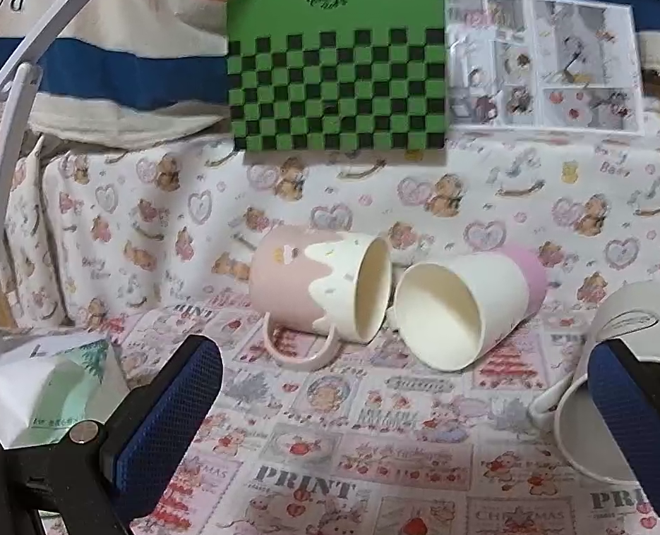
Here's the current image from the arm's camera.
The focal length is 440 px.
[request] Point to a pink mug.
[reply] (319, 294)
[request] Where in the image do you see the green checkered box, and how far from the camera (in metres)?
[reply] (337, 82), 0.305 meters
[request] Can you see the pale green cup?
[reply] No
[request] From where the camera sits, does the spot at pixel (99, 72) lie nearer than the spot at pixel (305, 402)?
[reply] No
